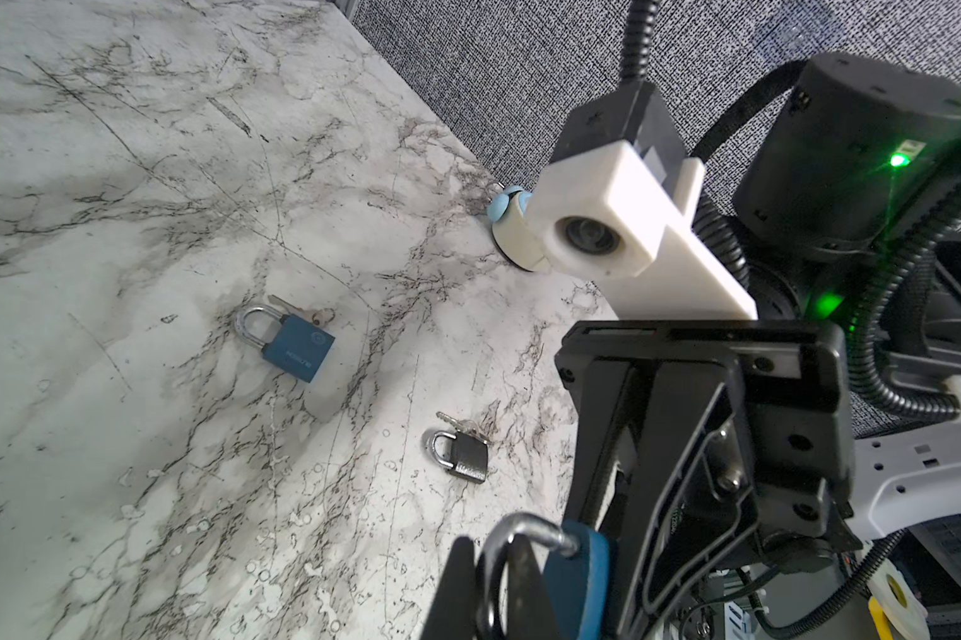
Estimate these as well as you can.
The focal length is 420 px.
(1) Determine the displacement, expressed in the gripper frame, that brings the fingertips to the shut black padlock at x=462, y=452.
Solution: left: 1.5 cm, down: 14.6 cm, forward: 18.9 cm
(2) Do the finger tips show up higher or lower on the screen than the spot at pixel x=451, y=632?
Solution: higher
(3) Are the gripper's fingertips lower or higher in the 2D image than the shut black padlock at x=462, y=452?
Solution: lower
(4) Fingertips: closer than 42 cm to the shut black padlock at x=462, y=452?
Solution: yes
